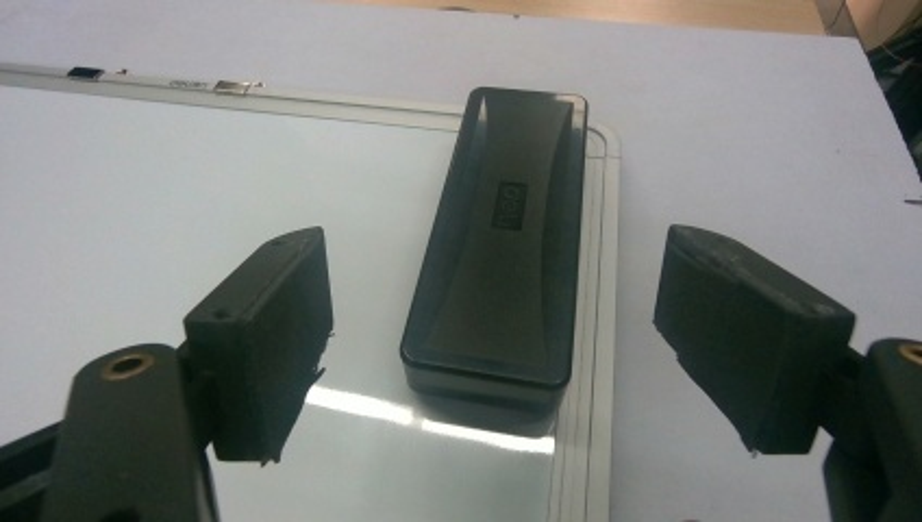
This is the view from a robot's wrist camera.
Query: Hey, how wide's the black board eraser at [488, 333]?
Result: 4.9 centimeters
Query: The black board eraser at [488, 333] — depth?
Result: 14.1 centimeters
